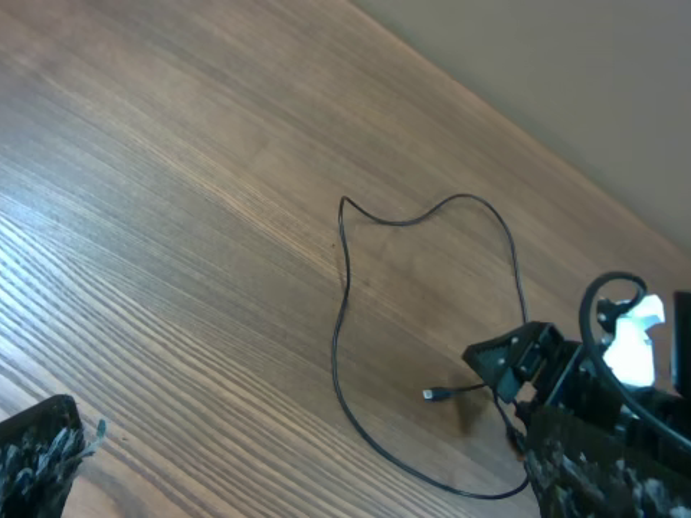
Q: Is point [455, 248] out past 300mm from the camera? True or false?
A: true
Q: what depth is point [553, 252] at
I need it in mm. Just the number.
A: 616
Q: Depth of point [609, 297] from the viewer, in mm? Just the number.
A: 629
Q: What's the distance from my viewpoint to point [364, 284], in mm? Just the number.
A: 473
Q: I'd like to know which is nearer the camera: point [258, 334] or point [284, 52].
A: point [258, 334]
